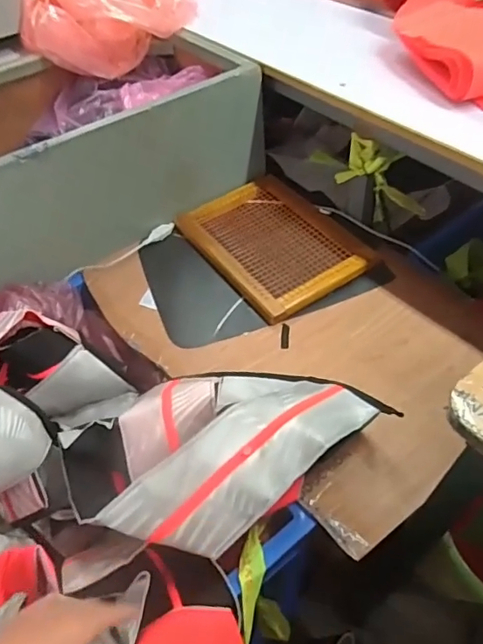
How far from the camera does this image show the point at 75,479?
2.111 ft

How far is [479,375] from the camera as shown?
44.6 cm

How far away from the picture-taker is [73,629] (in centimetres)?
43.5

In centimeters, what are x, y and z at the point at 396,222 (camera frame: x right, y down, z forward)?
(30.6, -19.5, 99.0)

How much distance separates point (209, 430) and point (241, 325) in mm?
250

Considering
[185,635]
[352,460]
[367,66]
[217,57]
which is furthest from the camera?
[217,57]

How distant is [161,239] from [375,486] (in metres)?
0.588

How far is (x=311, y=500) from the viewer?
62.9 cm

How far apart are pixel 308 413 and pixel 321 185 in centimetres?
58.7

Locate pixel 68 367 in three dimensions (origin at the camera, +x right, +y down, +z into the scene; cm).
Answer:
(-25.2, 6.7, 73.5)

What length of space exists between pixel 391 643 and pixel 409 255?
2.336ft

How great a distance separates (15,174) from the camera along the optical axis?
787mm

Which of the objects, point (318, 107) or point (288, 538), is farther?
point (318, 107)

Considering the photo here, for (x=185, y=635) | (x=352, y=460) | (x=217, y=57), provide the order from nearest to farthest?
(x=185, y=635) < (x=352, y=460) < (x=217, y=57)

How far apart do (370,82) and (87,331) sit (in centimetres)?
63.6

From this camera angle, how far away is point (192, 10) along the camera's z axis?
1069 millimetres

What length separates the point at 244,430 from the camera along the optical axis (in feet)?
2.022

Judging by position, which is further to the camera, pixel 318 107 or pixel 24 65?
pixel 24 65

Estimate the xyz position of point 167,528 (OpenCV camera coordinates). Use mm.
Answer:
(-84, 235, 574)

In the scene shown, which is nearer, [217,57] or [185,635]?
[185,635]

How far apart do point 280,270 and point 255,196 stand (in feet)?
0.719

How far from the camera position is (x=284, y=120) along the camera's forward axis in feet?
4.635

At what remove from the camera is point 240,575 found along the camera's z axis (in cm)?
58.1
